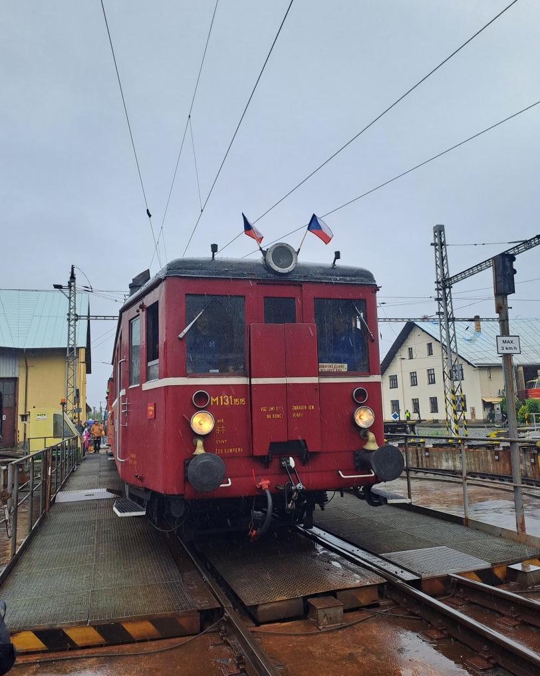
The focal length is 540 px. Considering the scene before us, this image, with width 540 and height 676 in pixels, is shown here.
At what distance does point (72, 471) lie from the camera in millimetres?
15908

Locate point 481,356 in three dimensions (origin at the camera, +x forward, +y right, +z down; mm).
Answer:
(39503, 15532, 1399)

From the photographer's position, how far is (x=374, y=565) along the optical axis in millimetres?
5545

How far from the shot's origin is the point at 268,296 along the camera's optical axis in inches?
235

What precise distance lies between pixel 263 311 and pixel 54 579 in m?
3.43

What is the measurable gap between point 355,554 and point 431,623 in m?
1.68

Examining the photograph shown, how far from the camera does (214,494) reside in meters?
5.32

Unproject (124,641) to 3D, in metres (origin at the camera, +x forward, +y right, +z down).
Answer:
(4.30, -1.17, 2.43)

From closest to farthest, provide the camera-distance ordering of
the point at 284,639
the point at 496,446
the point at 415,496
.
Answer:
the point at 284,639, the point at 415,496, the point at 496,446

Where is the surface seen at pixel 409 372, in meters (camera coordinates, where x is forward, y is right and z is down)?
(44.97, 11.65, 2.87)

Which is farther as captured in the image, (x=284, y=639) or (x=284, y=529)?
(x=284, y=529)

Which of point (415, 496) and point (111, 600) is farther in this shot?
point (415, 496)

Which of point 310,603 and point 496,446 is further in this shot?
point 496,446

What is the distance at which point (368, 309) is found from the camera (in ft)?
21.0

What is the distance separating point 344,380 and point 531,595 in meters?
2.78

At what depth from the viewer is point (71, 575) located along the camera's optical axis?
5.43 m

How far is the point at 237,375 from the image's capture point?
18.6ft

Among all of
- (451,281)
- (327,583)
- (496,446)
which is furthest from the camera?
(451,281)

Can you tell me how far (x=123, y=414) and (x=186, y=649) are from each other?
3.71 meters

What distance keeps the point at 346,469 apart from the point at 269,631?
1878 mm

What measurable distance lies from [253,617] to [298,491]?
120 centimetres

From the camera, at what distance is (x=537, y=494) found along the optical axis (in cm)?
1178

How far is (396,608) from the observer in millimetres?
4914
